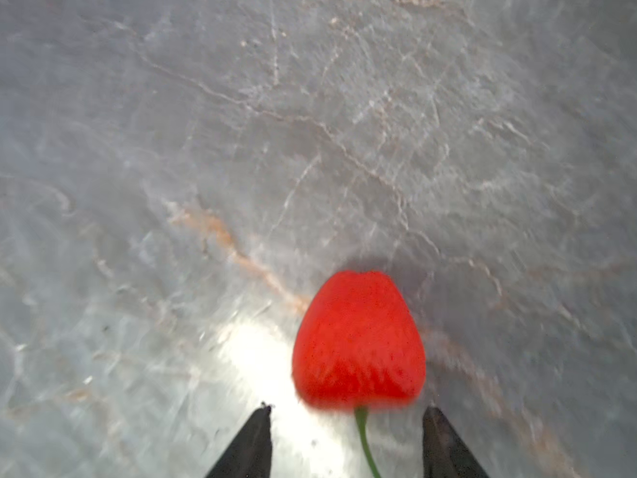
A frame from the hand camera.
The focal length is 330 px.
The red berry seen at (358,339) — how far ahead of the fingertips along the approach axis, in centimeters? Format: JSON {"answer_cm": 0.7}
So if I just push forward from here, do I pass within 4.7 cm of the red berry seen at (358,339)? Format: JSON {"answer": true}
